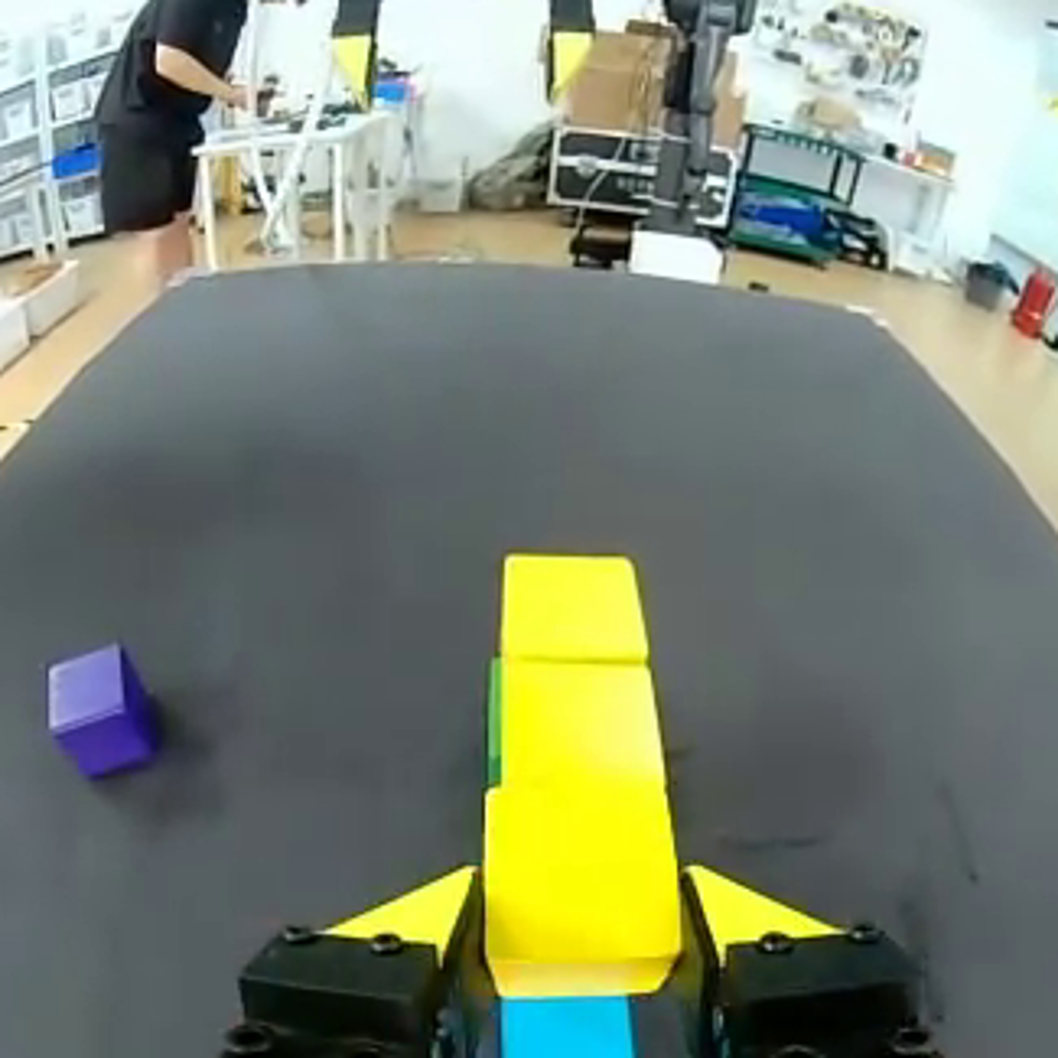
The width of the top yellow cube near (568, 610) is 2.8 cm.
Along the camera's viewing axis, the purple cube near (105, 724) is 17.8 cm out.
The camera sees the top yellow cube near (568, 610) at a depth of 14.0 cm.
